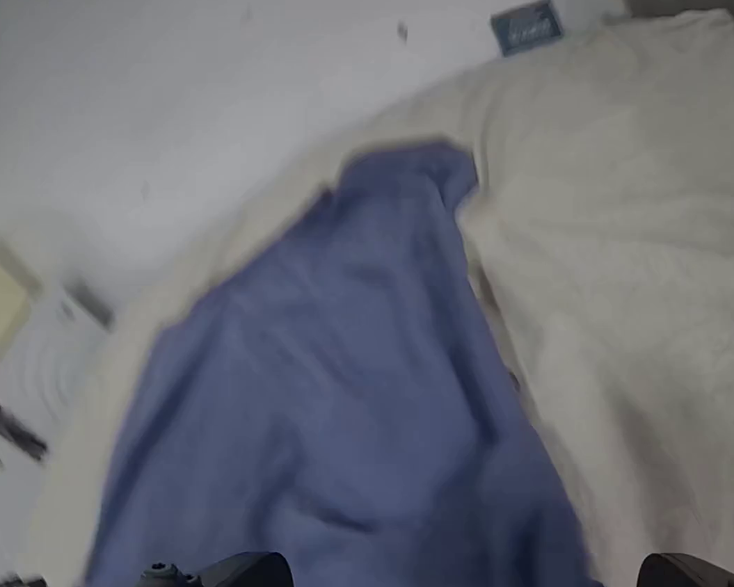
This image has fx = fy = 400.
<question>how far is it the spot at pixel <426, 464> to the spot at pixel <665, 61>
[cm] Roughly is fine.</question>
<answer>57</answer>
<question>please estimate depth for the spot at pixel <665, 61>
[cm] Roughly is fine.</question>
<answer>37</answer>
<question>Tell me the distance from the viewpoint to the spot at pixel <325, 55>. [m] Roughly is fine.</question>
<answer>1.01</answer>
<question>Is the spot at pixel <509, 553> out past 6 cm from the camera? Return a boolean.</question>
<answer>true</answer>
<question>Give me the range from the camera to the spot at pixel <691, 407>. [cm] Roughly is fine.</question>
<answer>14</answer>
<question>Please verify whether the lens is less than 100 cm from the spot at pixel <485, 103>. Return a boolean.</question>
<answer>true</answer>
